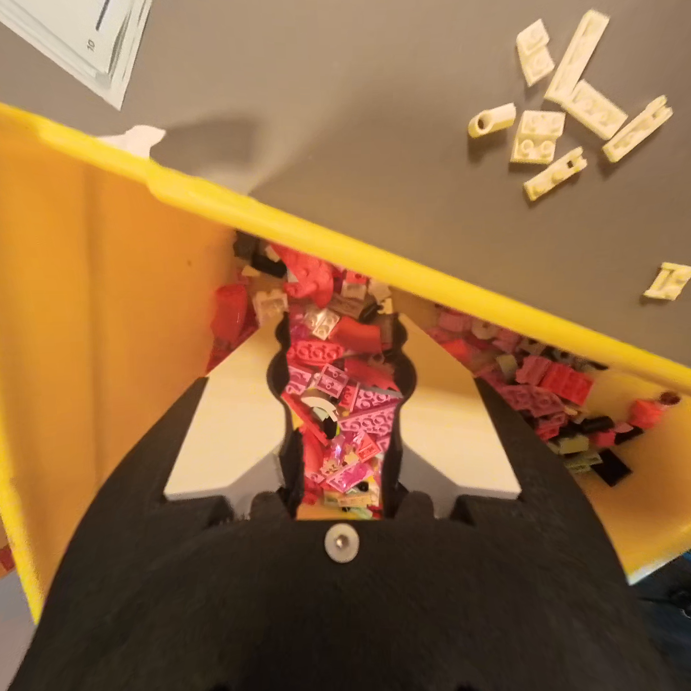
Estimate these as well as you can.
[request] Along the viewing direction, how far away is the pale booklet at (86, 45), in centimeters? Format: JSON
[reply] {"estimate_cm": 11.6}
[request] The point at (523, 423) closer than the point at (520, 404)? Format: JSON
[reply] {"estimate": true}
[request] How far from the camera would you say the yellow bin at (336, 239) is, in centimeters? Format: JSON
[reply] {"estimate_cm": 4.7}
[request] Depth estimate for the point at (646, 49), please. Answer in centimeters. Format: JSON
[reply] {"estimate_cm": 10.8}
